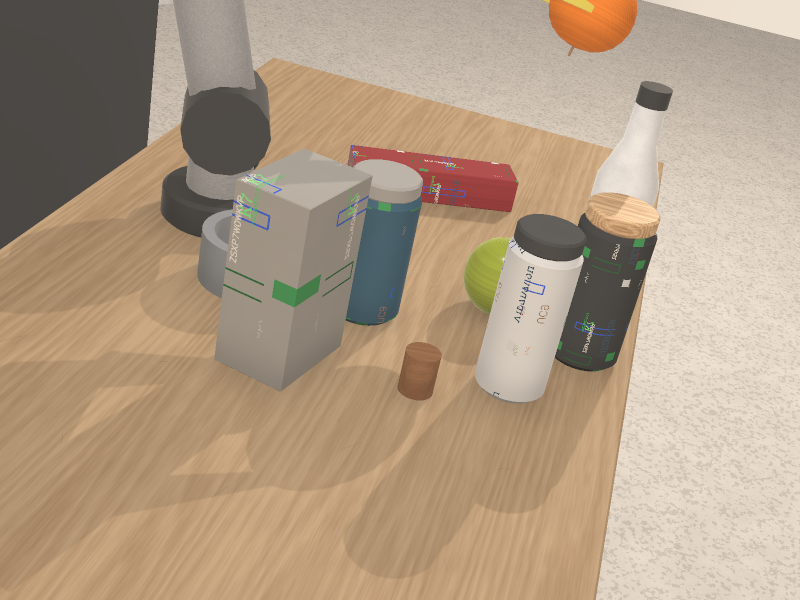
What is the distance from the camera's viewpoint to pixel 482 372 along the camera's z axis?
37.16 inches

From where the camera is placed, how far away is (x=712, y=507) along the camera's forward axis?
1930mm

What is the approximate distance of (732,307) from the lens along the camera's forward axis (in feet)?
8.601

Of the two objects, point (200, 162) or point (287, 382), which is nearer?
point (287, 382)

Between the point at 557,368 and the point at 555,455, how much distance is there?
0.133 meters

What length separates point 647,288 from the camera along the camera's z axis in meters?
2.625

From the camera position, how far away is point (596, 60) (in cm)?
424.4

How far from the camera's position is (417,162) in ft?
4.153

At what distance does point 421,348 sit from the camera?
3.024 ft

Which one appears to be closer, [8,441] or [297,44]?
[8,441]

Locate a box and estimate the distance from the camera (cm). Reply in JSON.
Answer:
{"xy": [290, 266], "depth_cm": 84.5}

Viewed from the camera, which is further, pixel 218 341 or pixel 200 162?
pixel 200 162

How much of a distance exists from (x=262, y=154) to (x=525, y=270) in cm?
31.6

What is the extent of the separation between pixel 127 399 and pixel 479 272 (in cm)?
35.0

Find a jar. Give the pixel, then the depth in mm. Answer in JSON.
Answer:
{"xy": [607, 279], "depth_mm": 961}

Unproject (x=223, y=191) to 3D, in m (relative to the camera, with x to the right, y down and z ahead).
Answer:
(-0.173, -0.106, 1.096)

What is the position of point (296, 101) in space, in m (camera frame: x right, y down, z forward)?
(-0.136, -0.262, 1.475)

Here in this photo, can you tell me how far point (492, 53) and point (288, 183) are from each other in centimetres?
334.5

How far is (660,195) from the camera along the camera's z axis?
3.156m
